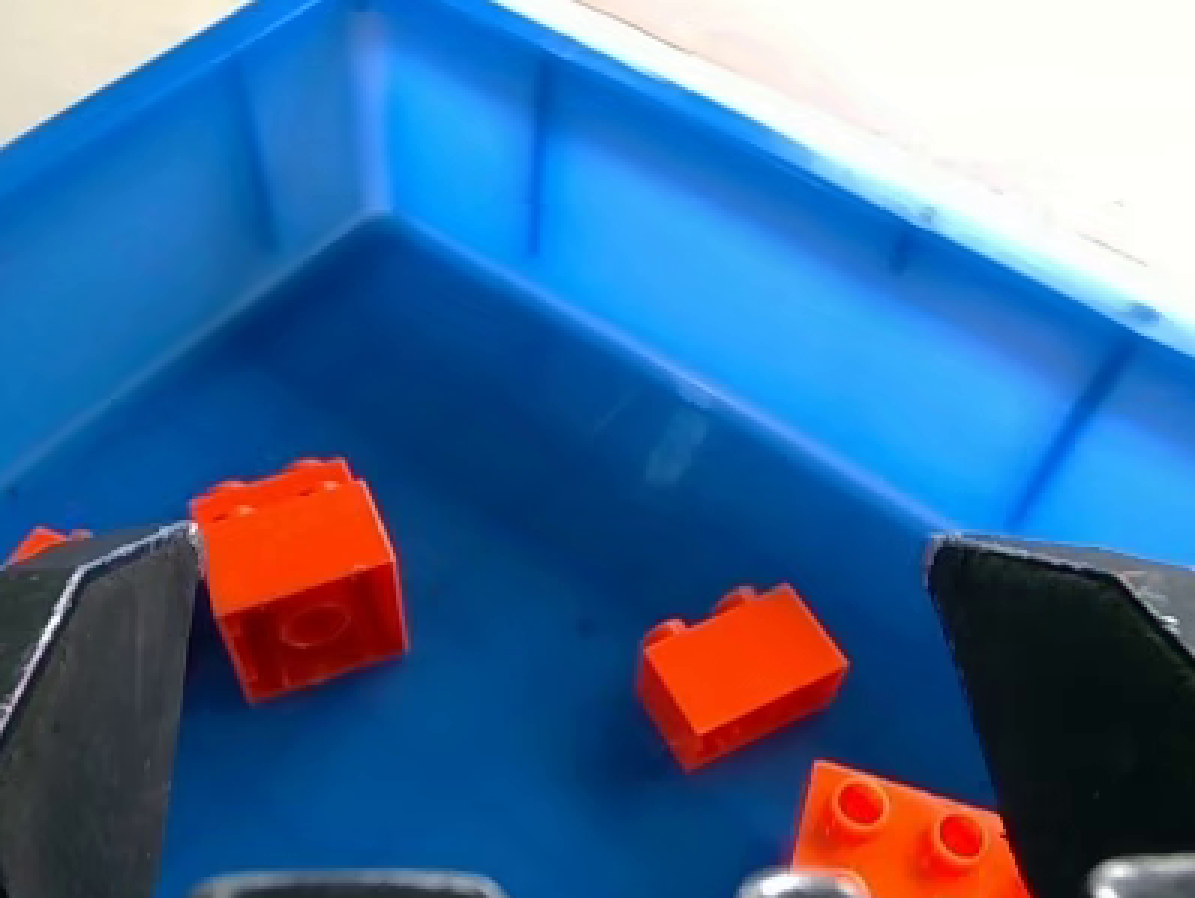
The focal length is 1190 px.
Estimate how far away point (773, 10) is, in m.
0.358
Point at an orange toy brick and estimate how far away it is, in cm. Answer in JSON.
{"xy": [728, 677], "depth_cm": 19.6}
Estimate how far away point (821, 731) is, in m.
0.207
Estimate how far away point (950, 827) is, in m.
0.158
